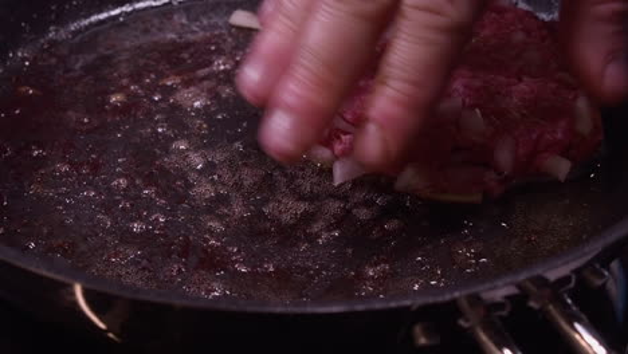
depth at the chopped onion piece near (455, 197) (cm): 39.2
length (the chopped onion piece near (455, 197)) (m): 0.020
